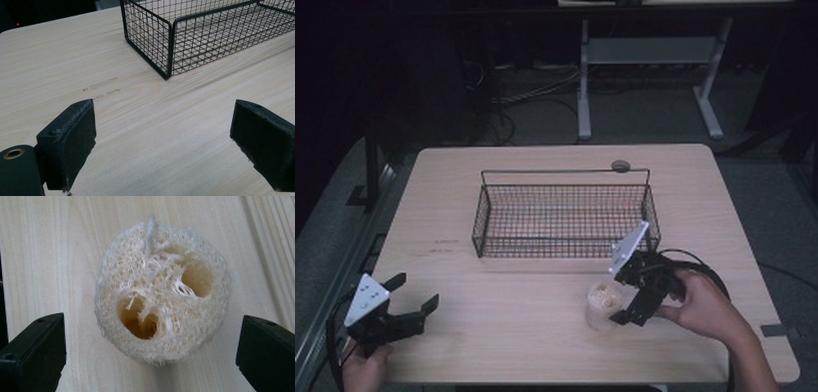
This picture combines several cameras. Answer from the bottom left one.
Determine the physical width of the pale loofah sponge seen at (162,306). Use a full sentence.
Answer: For the pale loofah sponge seen at (162,306), the width is 5.6 cm.
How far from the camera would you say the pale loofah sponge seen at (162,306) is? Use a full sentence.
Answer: The pale loofah sponge seen at (162,306) sits 9.8 cm from the camera.
